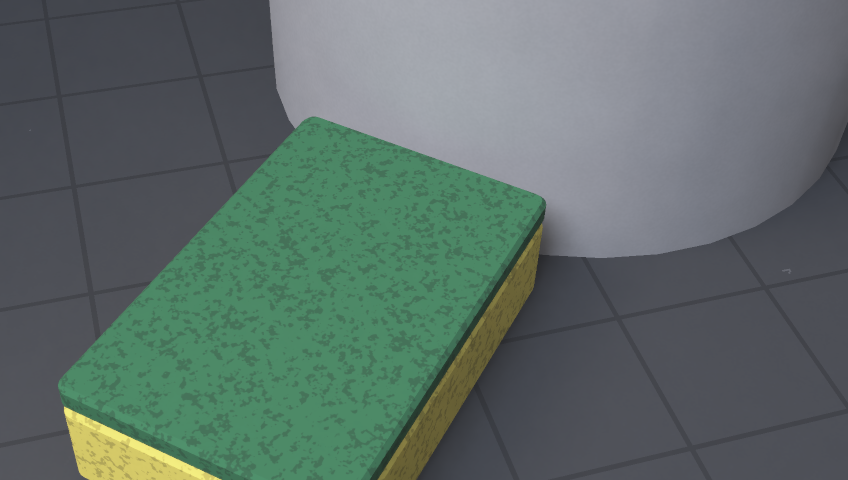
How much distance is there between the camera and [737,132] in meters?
0.282

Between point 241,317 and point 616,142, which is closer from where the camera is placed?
point 241,317

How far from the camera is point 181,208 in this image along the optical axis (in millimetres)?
309

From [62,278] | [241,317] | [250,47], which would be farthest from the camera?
[250,47]

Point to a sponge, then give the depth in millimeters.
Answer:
(311, 321), 245 millimeters

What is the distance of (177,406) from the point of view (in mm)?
228

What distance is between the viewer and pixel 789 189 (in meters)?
0.313

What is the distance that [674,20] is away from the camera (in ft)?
0.834

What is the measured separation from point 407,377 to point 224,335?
3.7 centimetres

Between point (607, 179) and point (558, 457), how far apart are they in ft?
0.217

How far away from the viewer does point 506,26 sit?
0.849ft

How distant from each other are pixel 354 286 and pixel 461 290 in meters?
0.022

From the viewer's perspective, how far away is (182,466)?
0.746ft

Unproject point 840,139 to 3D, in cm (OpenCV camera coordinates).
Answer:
(11.2, -2.7, 33.4)

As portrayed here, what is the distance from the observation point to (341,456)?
8.72 inches

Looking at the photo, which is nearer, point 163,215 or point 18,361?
point 18,361

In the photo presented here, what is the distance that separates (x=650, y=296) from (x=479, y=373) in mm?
51

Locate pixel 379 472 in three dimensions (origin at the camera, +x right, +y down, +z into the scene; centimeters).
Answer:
(-0.8, 4.2, 22.4)
